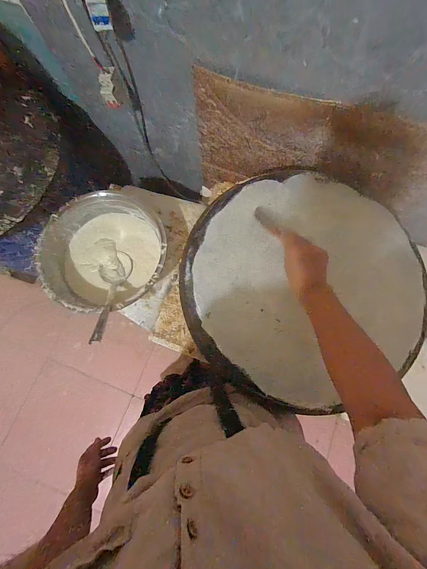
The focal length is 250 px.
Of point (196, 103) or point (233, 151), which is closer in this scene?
point (196, 103)

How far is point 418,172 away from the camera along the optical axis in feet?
2.032

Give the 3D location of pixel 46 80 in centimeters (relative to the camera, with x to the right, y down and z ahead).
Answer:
(-50.0, -61.5, 72.2)

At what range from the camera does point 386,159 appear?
60.9 centimetres

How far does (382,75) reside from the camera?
45.5 centimetres

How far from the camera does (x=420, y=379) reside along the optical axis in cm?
77.4

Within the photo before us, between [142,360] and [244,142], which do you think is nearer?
[244,142]

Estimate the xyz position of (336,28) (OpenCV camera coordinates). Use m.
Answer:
(0.214, -0.446, 0.409)

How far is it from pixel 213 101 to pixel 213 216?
311 millimetres

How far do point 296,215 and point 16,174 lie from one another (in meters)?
0.774

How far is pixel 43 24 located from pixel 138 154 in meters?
0.402

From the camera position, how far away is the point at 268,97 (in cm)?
55.9

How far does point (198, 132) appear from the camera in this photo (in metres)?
0.776

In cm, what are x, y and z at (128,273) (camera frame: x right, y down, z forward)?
(-28.6, -4.1, 84.6)

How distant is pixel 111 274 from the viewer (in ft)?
2.792

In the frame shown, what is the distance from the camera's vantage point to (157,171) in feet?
3.330

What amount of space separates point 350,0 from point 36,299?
4.853 feet

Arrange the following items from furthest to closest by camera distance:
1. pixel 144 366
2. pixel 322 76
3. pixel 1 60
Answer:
pixel 144 366 → pixel 1 60 → pixel 322 76

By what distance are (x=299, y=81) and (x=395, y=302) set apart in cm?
52.1

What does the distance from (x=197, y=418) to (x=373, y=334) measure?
406mm

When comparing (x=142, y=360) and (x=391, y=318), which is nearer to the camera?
(x=391, y=318)

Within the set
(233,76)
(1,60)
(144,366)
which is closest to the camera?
(233,76)

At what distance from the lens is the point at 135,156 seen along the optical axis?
95.2 centimetres
